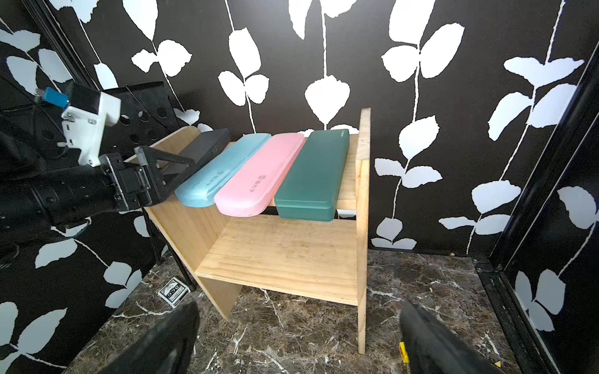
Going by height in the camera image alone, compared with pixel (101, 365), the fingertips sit higher.
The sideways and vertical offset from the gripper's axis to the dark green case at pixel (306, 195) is 0.4 in to the right and 0.8 in down.
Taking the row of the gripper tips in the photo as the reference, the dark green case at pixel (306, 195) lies above it.
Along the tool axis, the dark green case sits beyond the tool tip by 5.8 in.
